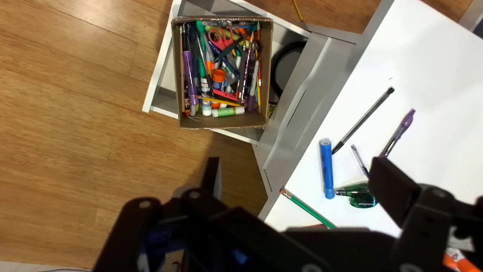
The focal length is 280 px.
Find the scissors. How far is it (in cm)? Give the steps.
Location: (219, 38)
Edges: (211, 41), (233, 35)
Size in pixels = √((233 - 211)² + (41 - 35)²) = 23 px
Actual size ≈ 5.1 cm
Distance = focal length × actual size / size in pixels = 280 × 5.1 / 23 = 62.1 cm
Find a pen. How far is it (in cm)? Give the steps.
Location: (389, 91)
Edges: (332, 152), (392, 88)
Size in pixels = √((392 - 332)² + (152 - 88)²) = 88 px
Actual size ≈ 13.8 cm
Distance = focal length × actual size / size in pixels = 280 × 13.8 / 88 = 43.9 cm
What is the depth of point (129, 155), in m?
1.242
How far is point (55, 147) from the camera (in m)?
1.185
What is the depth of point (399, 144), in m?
0.485
